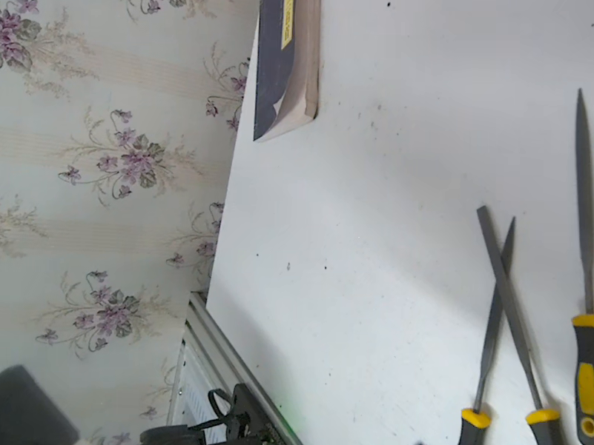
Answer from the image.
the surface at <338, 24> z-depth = 48 cm.
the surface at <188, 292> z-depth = 78 cm.
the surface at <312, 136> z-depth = 50 cm.
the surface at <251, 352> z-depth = 59 cm.
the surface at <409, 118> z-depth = 38 cm.
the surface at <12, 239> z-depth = 66 cm.
